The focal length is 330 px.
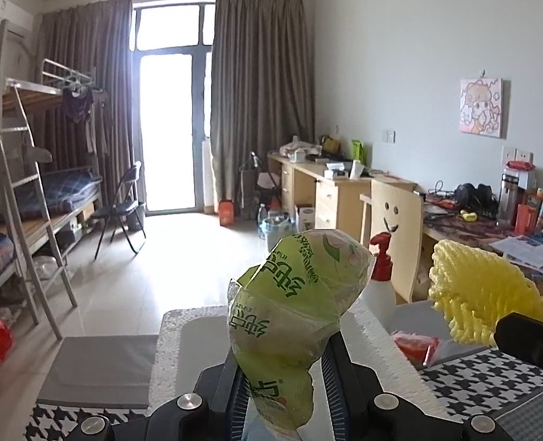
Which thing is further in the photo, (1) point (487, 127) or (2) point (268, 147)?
(2) point (268, 147)

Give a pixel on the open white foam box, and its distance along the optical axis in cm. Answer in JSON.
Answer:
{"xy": [179, 353], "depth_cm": 20.7}

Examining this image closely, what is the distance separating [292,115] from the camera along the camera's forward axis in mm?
3694

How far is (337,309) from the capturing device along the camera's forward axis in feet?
0.350

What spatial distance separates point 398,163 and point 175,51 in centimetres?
284.5

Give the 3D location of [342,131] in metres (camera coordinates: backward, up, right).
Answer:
(-3.032, 0.879, 0.675)

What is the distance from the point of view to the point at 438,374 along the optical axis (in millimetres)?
374

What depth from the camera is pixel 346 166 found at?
201.2 centimetres

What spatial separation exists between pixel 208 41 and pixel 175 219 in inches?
85.30

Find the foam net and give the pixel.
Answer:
(479, 290)

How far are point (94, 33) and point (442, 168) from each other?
147.98 inches

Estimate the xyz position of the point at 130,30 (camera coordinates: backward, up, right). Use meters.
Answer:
(-3.017, 2.221, -1.623)

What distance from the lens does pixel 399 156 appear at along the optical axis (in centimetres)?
211.5

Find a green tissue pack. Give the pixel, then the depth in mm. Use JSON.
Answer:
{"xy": [292, 311], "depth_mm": 96}

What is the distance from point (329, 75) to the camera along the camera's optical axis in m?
3.193

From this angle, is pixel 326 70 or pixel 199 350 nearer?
pixel 199 350

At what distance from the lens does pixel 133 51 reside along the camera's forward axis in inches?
126.46

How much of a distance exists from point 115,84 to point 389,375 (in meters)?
3.839

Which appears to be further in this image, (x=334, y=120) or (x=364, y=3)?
(x=334, y=120)

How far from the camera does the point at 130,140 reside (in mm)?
3359
